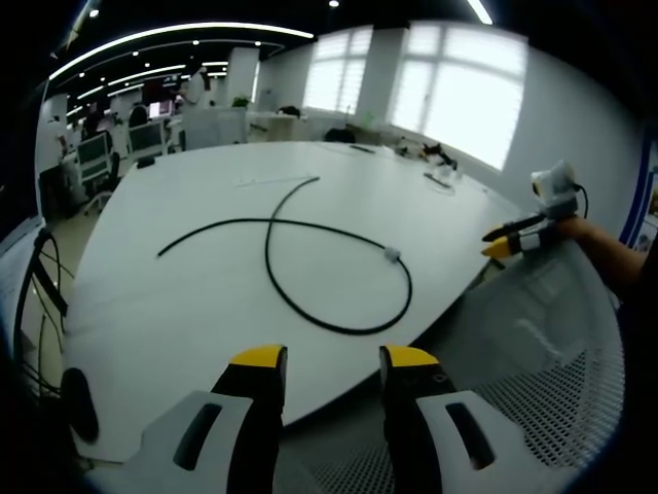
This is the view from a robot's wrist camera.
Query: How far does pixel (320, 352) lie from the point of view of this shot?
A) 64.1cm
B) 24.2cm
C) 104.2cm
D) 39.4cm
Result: B
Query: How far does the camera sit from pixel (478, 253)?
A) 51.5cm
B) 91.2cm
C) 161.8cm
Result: A
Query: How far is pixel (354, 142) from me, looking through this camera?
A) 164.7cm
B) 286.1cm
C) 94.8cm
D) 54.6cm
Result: A
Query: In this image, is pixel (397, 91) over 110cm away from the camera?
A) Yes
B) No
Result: A
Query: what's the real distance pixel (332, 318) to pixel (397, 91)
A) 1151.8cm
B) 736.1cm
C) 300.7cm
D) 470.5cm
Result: C
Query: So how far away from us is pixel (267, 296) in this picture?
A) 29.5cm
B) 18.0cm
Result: A
